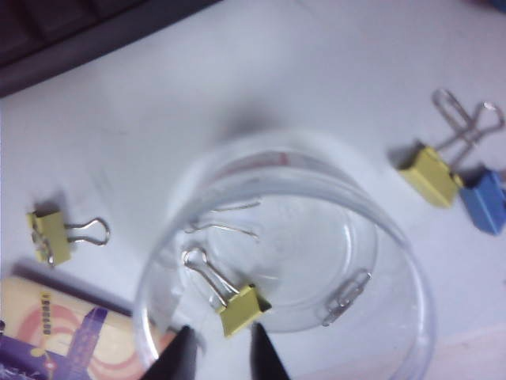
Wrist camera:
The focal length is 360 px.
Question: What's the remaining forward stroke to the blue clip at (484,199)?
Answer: Estimated 7.3 cm.

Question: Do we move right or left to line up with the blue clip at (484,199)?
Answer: Right, that's it.

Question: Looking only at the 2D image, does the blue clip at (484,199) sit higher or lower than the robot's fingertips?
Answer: The blue clip at (484,199) is higher in the 2D image.

